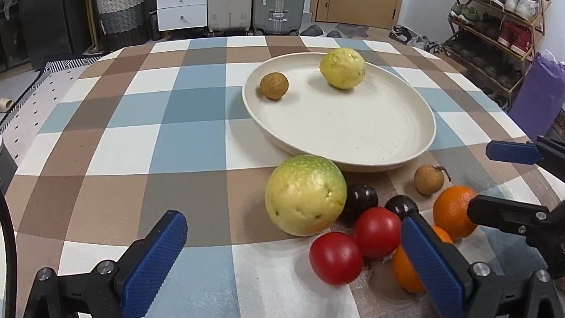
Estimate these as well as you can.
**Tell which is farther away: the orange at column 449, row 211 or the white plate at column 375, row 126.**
the white plate

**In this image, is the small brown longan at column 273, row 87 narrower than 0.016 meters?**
no

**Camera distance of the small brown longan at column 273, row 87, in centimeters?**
26.6 centimeters

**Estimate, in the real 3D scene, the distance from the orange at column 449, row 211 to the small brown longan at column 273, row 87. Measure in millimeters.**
205 millimeters

